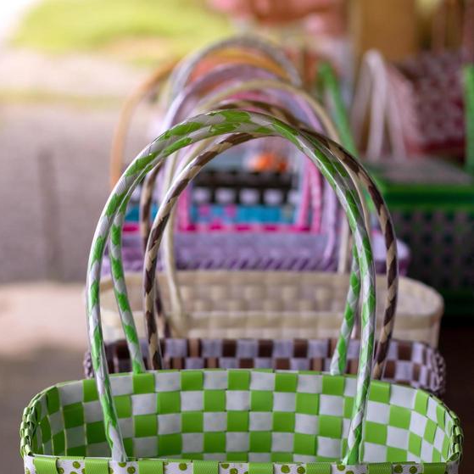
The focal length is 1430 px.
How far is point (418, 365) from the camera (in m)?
1.088
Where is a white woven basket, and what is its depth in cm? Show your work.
Position in the image: (276, 306)
Edges: (101, 301), (442, 311)
Apparent size = sqrt((442 - 101)^2 + (311 - 301)^2) = 341 px
Actual size ≈ 29.1 cm
Depth = focal length * actual size / apparent size = 1430 * 29.1 / 341 = 122.0 cm
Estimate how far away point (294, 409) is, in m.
0.985
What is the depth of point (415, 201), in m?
1.598
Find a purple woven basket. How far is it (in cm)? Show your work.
Position in the image: (285, 358)
Edges: (86, 355), (445, 368)
Apparent size = sqrt((445 - 86)^2 + (368 - 355)^2) = 359 px
Actual size ≈ 27.8 cm
Depth = focal length * actual size / apparent size = 1430 * 27.8 / 359 = 110.7 cm
